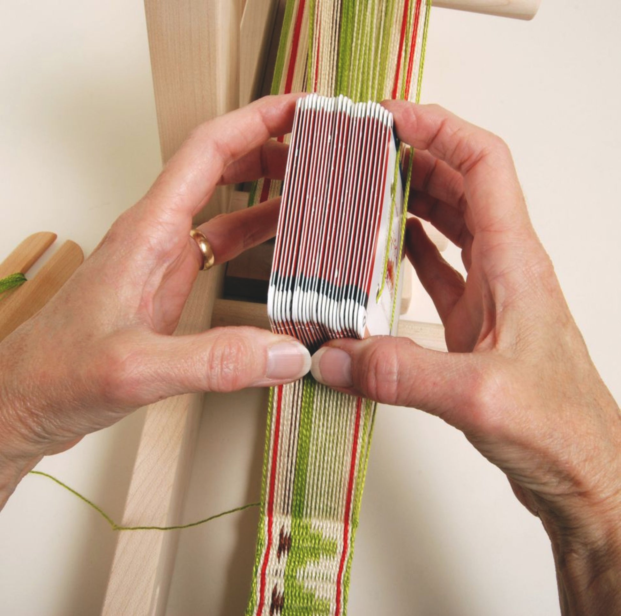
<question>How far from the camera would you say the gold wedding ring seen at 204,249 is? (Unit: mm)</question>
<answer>377 mm</answer>
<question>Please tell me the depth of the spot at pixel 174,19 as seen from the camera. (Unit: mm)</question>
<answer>336 mm</answer>
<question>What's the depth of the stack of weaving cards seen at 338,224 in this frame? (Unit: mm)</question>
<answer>313 mm</answer>
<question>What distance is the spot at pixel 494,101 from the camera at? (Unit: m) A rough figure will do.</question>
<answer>0.55 m</answer>
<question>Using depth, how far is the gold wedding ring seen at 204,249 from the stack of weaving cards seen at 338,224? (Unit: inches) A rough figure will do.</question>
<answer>3 in</answer>
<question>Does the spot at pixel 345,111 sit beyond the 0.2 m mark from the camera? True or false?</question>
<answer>true</answer>
